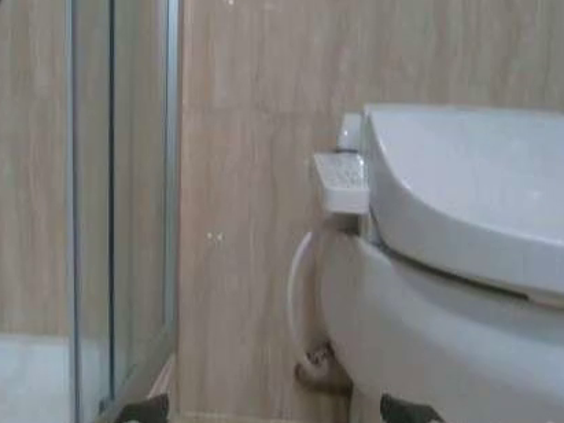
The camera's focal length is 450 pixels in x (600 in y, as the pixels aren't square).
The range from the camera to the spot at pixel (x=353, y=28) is 44 inches.
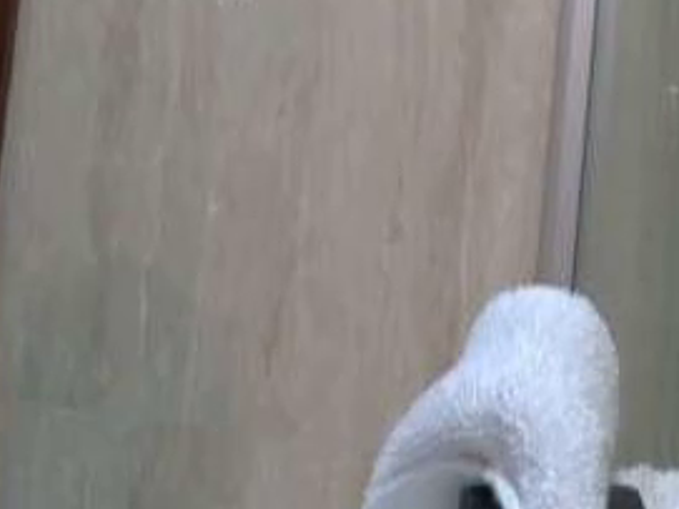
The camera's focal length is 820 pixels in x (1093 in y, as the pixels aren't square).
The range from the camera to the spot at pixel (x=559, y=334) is 9 inches.
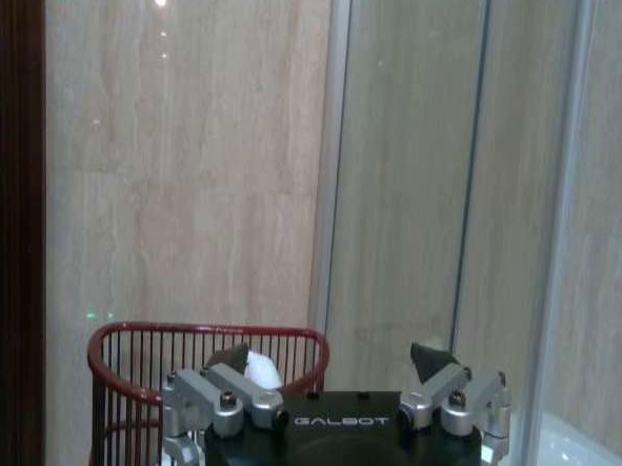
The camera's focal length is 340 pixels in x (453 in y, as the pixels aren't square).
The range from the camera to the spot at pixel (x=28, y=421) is 24 inches.
